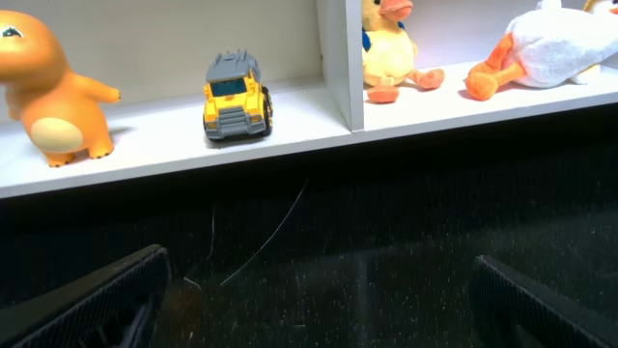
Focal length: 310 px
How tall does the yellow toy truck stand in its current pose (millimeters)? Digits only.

68

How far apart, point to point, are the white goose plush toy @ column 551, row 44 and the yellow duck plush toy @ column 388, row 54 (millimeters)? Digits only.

155

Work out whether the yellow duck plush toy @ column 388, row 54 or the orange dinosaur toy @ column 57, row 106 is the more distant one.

yellow duck plush toy

